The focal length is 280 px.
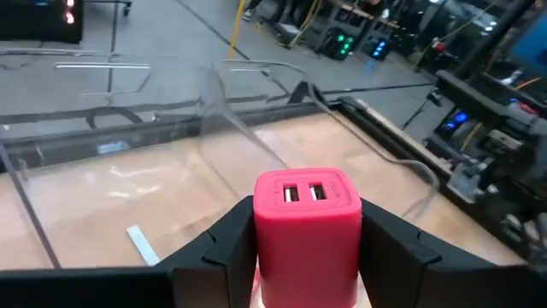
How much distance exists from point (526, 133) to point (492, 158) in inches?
1.94

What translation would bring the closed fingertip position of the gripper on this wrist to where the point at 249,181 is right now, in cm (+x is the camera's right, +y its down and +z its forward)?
(-4.2, 1.1, 23.0)

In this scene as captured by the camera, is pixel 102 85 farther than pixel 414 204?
No

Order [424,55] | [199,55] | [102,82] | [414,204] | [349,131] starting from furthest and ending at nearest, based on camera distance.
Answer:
[424,55]
[199,55]
[349,131]
[414,204]
[102,82]

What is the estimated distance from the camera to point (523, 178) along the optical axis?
0.28 metres

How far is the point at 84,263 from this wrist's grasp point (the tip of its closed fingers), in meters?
0.19

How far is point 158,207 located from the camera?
263 mm

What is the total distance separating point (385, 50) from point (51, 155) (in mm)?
5537

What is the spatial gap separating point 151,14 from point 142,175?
338.0cm

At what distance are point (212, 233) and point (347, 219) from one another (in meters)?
0.04

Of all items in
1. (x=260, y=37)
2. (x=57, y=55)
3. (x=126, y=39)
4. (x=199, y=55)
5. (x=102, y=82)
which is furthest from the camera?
(x=260, y=37)

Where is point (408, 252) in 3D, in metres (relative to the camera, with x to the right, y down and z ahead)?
(0.030, 0.022, 0.063)

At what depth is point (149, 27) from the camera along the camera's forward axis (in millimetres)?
2748

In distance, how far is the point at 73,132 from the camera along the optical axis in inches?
10.42

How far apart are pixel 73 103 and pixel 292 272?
0.868 ft

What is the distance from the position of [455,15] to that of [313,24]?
2144mm

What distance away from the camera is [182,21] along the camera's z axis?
10.694ft

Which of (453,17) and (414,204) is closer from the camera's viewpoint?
(414,204)

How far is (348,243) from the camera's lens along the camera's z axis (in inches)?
3.17

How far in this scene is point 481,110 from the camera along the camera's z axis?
0.85 metres

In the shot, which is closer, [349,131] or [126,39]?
[349,131]

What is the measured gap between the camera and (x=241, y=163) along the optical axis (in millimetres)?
355

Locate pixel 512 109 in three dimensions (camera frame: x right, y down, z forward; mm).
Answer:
(727, -145, 842)

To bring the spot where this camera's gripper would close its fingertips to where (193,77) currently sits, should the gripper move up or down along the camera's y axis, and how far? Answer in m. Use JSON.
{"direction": "up", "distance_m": 0.106}

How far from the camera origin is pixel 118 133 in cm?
28.9

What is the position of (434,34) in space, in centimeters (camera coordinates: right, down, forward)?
(255.6, -197.2, 441.7)

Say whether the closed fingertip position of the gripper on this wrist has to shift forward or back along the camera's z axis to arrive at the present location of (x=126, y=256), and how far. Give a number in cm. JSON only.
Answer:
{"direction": "forward", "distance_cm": 10.8}
